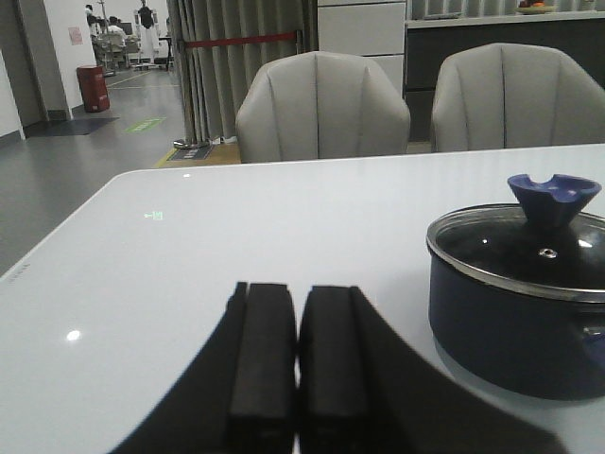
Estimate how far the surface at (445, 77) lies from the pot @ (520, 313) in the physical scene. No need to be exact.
1085 millimetres.
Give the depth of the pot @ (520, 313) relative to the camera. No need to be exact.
305 millimetres.
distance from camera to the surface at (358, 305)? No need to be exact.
102 millimetres.
